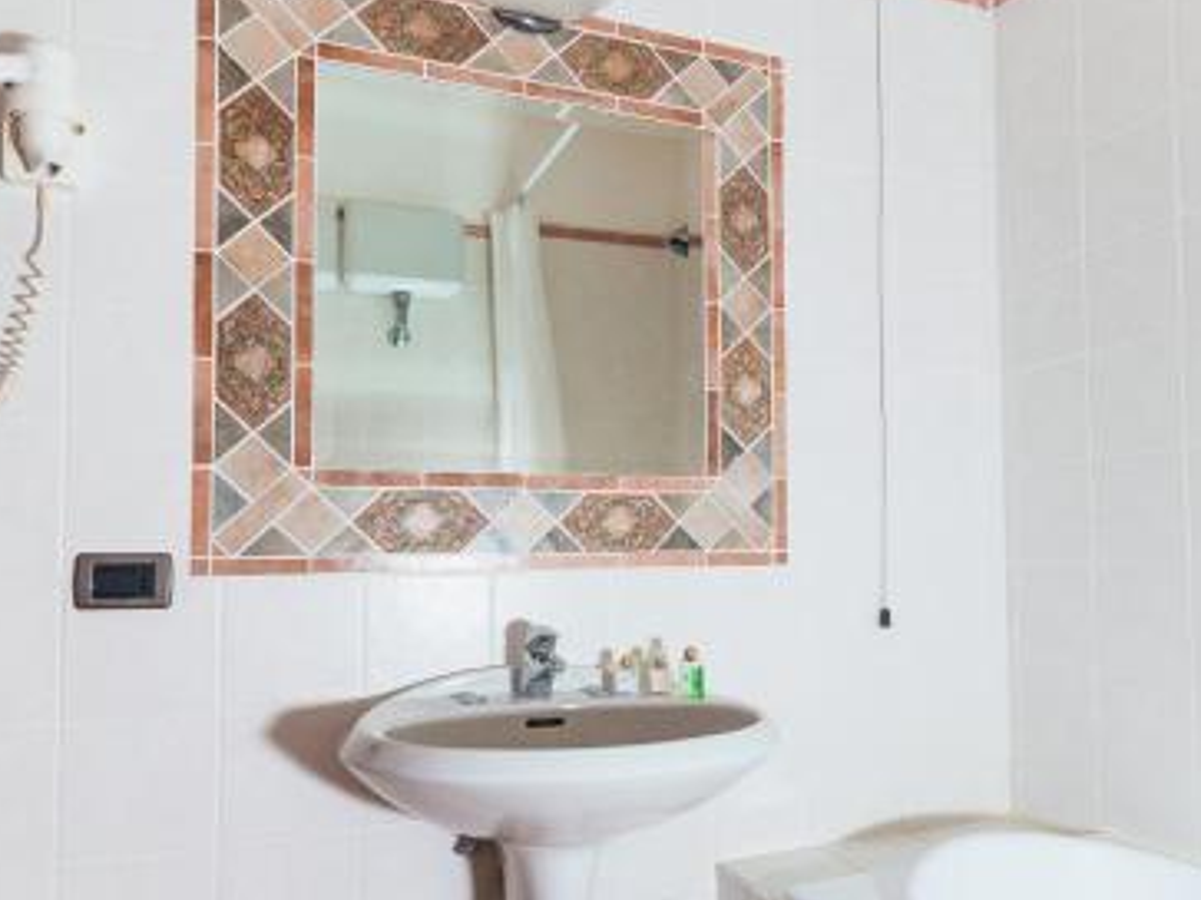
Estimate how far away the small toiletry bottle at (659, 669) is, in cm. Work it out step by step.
Edge pixels: (657, 637), (662, 694)
Real size ≈ 9.1 cm
Size in the image = √((662 − 657)² + (694 − 637)²) = 57 px
Focal length ≈ 950 px
Depth = focal length × real size / size in the image = 950 × 9.1 / 57 = 151.7 cm
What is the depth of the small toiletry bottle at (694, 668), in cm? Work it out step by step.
Edge pixels: (690, 644), (694, 699)
Real size ≈ 8.9 cm
Size in the image = √((694 − 690)² + (699 − 644)²) = 55 px
Depth = focal length × real size / size in the image = 950 × 8.9 / 55 = 153.7 cm
